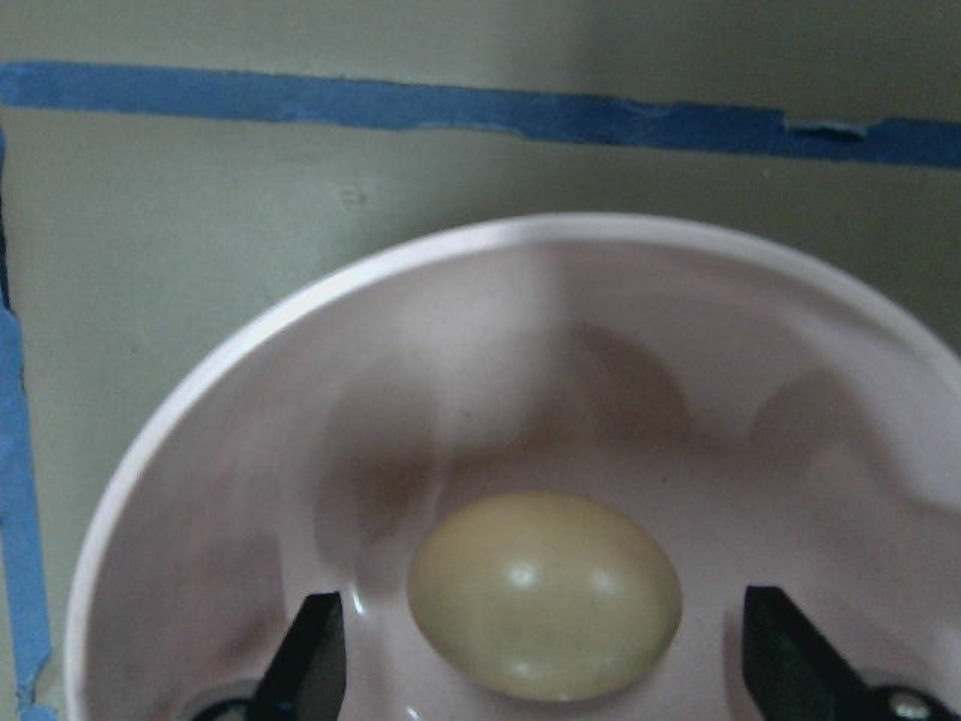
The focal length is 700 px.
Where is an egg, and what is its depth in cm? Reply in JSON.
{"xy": [545, 594], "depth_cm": 13.2}
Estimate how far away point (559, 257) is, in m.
0.109
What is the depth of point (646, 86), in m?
0.150
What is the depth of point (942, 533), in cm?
11.3
